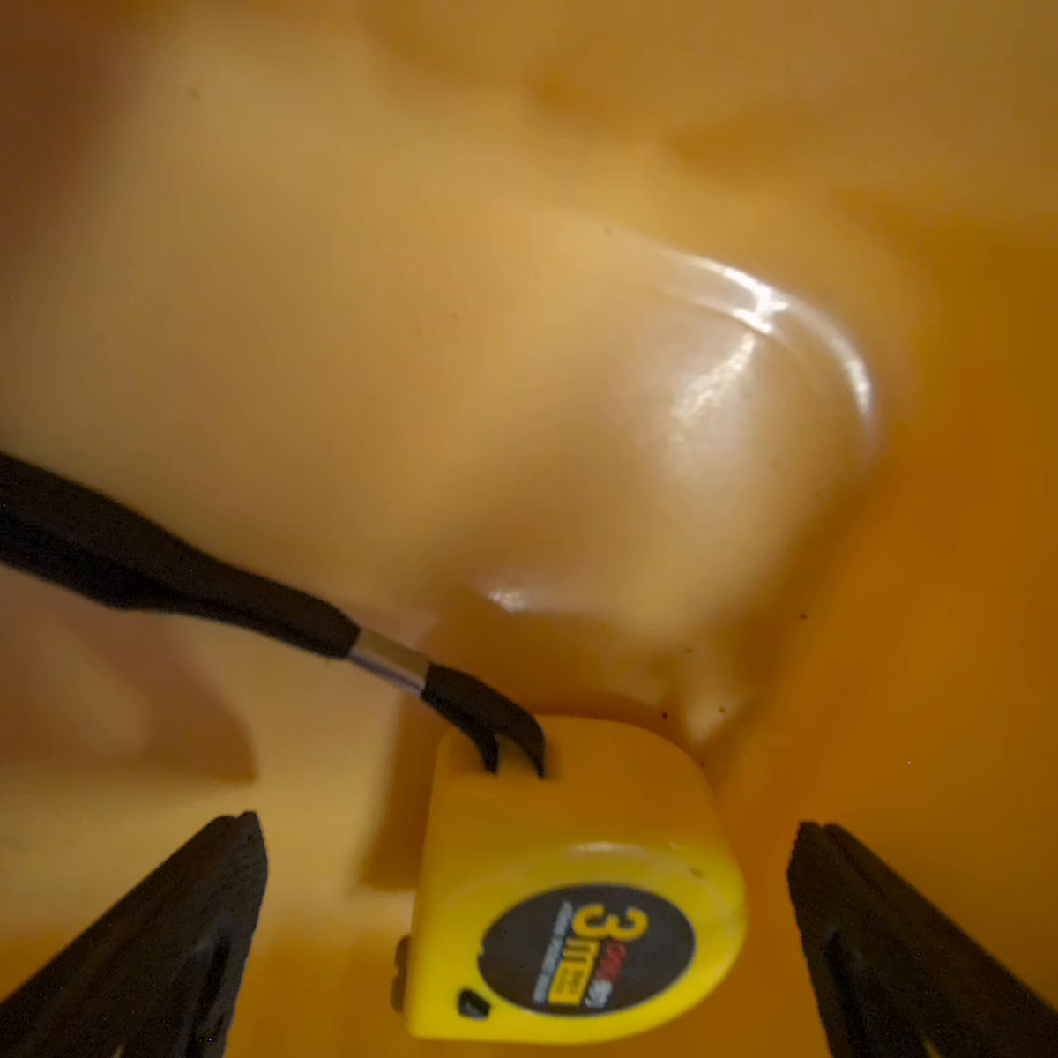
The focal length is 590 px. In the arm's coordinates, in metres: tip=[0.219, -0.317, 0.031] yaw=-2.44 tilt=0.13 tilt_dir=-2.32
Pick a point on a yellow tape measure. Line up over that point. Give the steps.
Yellow tape measure: pixel (579, 920)
Spot straight below the gripper: (537, 855)
Offset right in the image ≈ 0.005 m
Offset up in the image ≈ -0.005 m
Image right, in the arm's axes = (cos(yaw), sin(yaw)) = (cos(-2.44), sin(-2.44)) = (-0.764, -0.645)
Image up, in the arm's axes = (-sin(yaw), cos(yaw)) = (0.645, -0.764)
Move = offset right * image right + offset up * image up = 0.005 * (-0.764, -0.645) + (-0.005) * (0.645, -0.764) = (-0.007, 0.001) m
Goal = tip + move = (0.219, -0.317) + (-0.007, 0.001) = (0.212, -0.316) m
Length of the move = sqrt((-0.007)^2 + 0.001^2) = 0.007 m
Lined up to begin with (within 0.02 m)? 0.007 < 0.02, so yes
